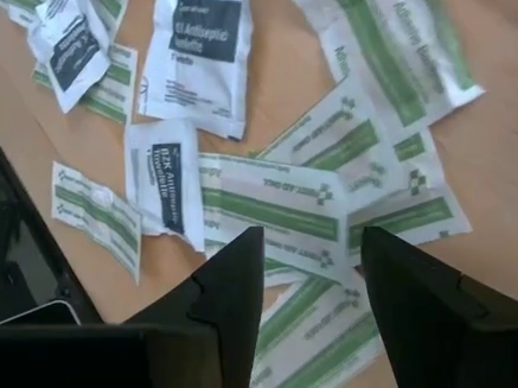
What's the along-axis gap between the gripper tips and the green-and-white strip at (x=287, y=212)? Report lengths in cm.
1.9 centimetres.

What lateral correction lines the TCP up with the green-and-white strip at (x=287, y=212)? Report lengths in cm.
Left by 0.8 centimetres.

